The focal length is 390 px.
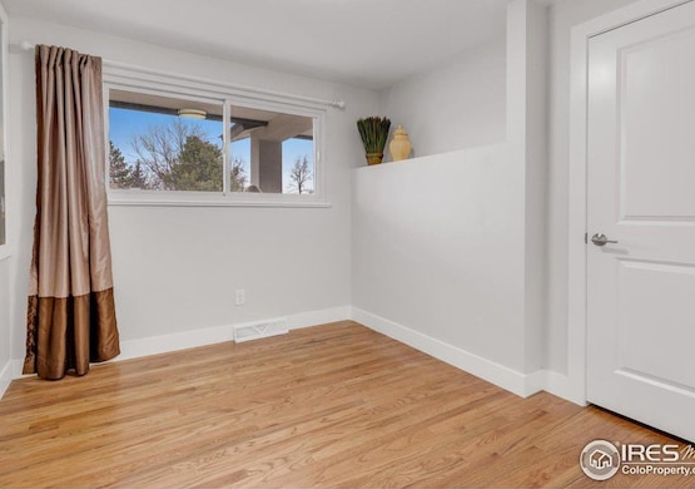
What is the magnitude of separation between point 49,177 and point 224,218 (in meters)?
1.19

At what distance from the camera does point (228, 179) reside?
319 cm

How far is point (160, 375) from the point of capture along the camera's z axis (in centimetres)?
251

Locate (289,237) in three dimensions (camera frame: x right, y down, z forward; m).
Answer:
(-0.52, -0.06, 3.48)

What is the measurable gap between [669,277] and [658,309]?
0.16 metres

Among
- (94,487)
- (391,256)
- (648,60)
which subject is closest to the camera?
(94,487)

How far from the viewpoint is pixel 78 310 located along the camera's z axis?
242cm

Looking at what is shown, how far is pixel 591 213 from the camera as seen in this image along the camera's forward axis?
83.3 inches

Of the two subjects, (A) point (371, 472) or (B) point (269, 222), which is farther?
(B) point (269, 222)

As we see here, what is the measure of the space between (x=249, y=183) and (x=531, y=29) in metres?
2.29

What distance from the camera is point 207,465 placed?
1617mm

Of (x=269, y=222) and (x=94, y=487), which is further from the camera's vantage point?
(x=269, y=222)

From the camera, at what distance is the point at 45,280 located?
2.35 metres

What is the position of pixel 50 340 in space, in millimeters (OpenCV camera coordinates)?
(-1872, 602, 2409)

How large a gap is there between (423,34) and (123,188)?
240 centimetres

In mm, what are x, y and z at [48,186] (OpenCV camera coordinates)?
(-1853, -361, 2343)

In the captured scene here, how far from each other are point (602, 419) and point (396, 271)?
1.66m

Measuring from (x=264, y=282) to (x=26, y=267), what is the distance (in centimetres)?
164

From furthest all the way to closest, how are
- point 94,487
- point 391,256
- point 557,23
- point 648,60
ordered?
point 391,256, point 557,23, point 648,60, point 94,487

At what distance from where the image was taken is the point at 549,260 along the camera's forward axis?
2341 millimetres

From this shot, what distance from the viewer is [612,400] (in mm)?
2072

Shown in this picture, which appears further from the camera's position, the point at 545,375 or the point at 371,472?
the point at 545,375

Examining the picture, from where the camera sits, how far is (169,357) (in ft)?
9.22
